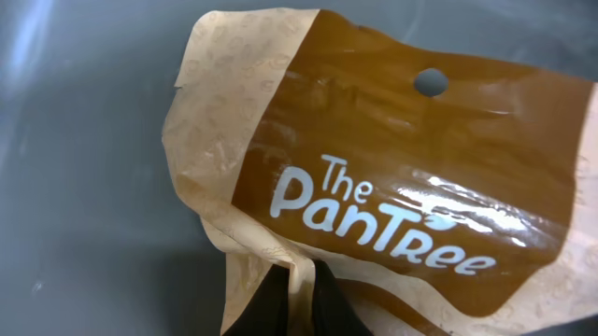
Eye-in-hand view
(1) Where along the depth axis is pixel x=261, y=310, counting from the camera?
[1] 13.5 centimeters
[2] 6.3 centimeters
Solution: [2]
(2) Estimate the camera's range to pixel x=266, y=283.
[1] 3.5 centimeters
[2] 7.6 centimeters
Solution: [2]
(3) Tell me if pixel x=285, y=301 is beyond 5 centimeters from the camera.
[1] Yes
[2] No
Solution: [1]
